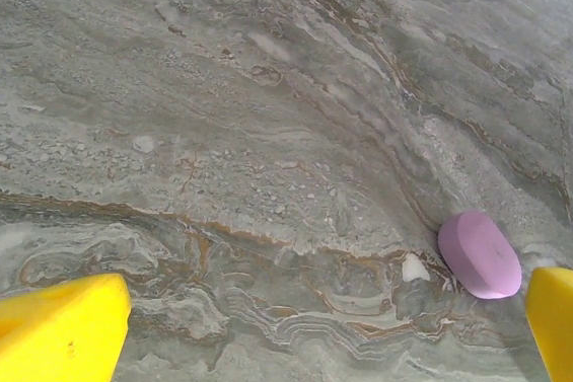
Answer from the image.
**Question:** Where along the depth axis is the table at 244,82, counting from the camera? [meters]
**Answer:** ~0.260 m

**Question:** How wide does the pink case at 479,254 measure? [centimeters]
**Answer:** ~5.8 cm

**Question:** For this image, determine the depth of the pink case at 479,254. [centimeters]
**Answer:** ~25.0 cm

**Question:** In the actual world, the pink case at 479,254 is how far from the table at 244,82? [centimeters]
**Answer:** ~18.6 cm

